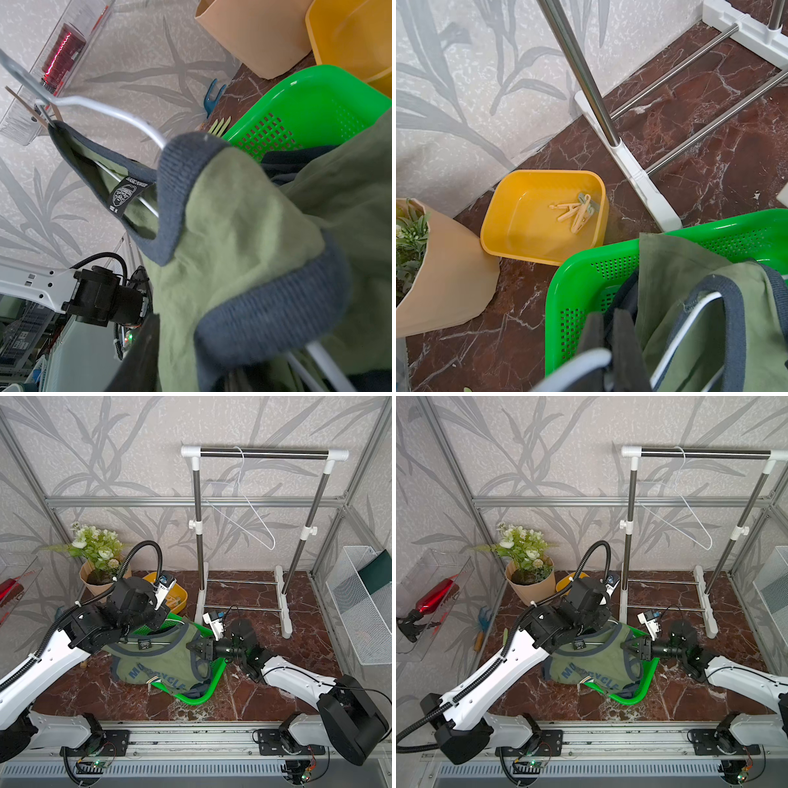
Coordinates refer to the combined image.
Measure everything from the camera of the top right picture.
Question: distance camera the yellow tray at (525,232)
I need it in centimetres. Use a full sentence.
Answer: The yellow tray at (525,232) lies at roughly 53.6 centimetres from the camera.

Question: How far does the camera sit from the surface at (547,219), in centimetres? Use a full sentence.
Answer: Seen from the camera, the surface at (547,219) lies at a depth of 52.9 centimetres.

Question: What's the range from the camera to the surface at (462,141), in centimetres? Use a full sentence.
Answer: The z-distance from the camera to the surface at (462,141) is 54.9 centimetres.

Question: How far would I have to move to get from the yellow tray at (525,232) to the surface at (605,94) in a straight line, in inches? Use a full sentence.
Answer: A straight line from the yellow tray at (525,232) to the surface at (605,94) would be 14.4 inches long.

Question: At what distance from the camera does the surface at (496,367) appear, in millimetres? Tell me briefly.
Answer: The depth of the surface at (496,367) is 458 millimetres.

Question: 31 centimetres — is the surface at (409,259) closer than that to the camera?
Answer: no

